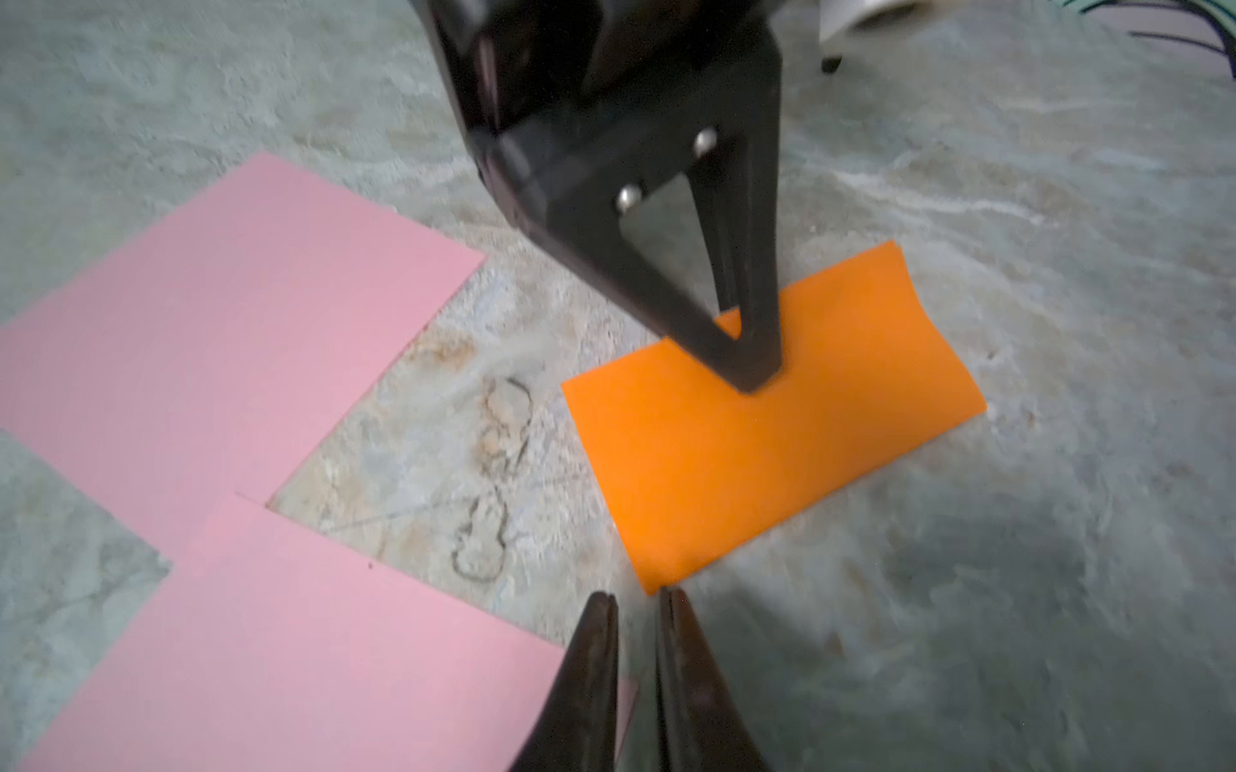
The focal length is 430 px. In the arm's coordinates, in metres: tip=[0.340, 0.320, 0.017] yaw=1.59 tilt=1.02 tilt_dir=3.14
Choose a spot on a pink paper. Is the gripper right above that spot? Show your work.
Pink paper: pixel (290, 657)
Spot straight below the gripper: (630, 632)
Offset right in the image ~ -0.080 m
Offset up in the image ~ -0.005 m
Image right, in the arm's axes = (cos(yaw), sin(yaw)) = (cos(1.59), sin(1.59)) = (-0.019, 1.000)
Image up, in the arm's axes = (-sin(yaw), cos(yaw)) = (-1.000, -0.019)
Move = offset right * image right + offset up * image up = -0.080 * (-0.019, 1.000) + (-0.005) * (-1.000, -0.019) = (0.007, -0.080) m
Goal = tip + move = (0.340, 0.320) + (0.007, -0.080) = (0.347, 0.240) m
Distance to move = sqrt(0.007**2 + (-0.080)**2) = 0.080 m
Lined up (within 0.02 m)? 0.080 >= 0.02, so no
